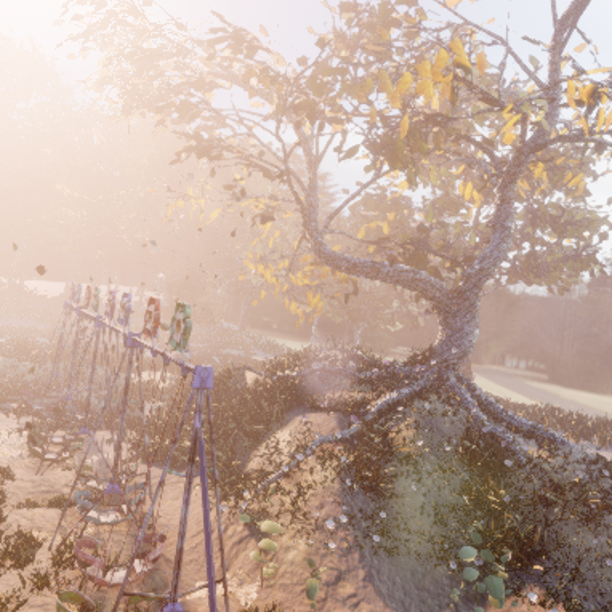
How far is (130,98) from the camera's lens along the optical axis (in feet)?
100

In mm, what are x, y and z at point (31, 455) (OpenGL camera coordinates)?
(-11882, -6376, -21508)

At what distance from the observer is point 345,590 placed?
15115 mm

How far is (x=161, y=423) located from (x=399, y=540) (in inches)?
546

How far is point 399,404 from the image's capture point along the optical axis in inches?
897

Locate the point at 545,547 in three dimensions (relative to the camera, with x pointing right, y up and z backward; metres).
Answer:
(7.09, -7.16, -16.78)

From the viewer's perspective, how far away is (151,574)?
47.7ft

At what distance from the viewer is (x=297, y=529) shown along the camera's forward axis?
16.7 m

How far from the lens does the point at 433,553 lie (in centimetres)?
1650

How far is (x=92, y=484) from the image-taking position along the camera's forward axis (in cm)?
1877

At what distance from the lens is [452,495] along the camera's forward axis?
61.2 ft

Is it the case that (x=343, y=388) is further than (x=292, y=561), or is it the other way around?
(x=343, y=388)

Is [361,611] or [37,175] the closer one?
[361,611]

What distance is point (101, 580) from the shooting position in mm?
12905

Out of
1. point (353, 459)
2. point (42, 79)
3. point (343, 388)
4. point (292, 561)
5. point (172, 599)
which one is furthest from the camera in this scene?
point (42, 79)

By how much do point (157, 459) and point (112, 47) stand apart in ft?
81.4

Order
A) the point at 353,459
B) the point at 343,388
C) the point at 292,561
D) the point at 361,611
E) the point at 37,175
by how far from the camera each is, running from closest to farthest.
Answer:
the point at 361,611
the point at 292,561
the point at 353,459
the point at 343,388
the point at 37,175

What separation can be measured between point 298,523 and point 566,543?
7.99m

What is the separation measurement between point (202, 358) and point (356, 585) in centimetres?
3759

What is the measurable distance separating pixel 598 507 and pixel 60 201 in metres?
74.4

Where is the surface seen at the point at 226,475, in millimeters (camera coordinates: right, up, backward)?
(-3205, -6530, -20389)

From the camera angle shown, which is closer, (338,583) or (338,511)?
(338,583)

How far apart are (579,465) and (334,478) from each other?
9082mm
